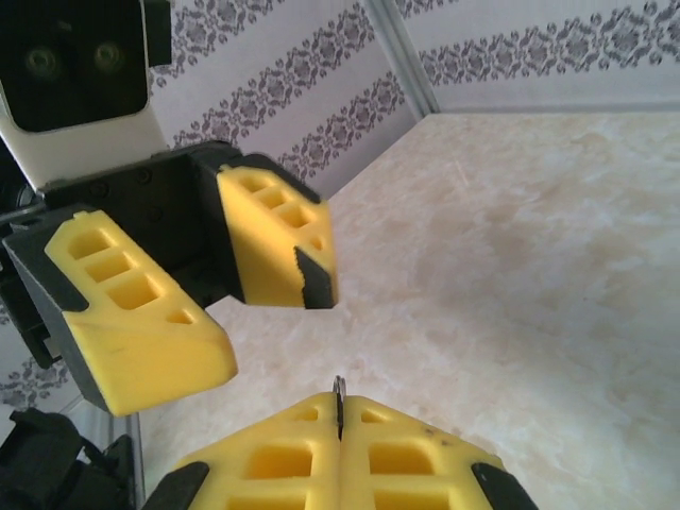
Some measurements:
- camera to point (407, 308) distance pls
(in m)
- 0.452 m.
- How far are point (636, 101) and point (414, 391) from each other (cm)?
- 46.4 cm.
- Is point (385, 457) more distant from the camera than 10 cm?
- No.
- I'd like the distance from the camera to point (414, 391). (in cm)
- 37.1 cm.
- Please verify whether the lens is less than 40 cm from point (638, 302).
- Yes.
